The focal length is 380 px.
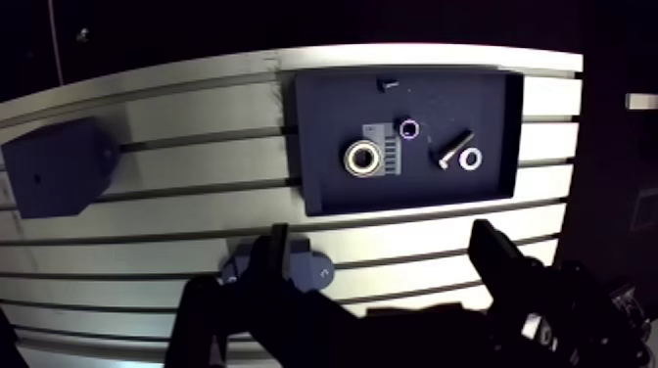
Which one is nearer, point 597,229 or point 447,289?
point 447,289

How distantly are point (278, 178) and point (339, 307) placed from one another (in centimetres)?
26.8

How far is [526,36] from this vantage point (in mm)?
1181

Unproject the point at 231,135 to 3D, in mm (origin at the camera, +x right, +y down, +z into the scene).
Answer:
(-77, -49, 341)

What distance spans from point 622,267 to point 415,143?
7.448 ft

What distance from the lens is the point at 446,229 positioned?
1.264 feet

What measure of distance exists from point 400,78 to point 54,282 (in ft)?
1.55

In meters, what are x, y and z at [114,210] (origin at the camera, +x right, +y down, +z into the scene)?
(-0.212, 0.024, 0.357)

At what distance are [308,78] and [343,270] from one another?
20.8 cm

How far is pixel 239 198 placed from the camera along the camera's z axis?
1.179ft

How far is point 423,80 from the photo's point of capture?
1.046ft

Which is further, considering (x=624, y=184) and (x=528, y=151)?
(x=624, y=184)

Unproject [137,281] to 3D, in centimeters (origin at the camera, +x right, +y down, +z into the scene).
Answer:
(-20.5, 10.8, 39.1)

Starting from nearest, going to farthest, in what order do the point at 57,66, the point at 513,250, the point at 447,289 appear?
the point at 513,250 → the point at 447,289 → the point at 57,66

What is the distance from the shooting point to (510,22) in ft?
3.81

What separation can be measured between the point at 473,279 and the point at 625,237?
1.98 m

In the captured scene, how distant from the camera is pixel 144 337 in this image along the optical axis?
42.9 centimetres

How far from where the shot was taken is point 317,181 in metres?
0.33

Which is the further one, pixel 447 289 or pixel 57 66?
pixel 57 66

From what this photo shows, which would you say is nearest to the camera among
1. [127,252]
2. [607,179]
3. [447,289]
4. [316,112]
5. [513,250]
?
[513,250]

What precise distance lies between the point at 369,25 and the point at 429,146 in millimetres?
944

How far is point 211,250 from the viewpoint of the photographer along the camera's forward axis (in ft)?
1.25

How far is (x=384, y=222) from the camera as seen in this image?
382mm
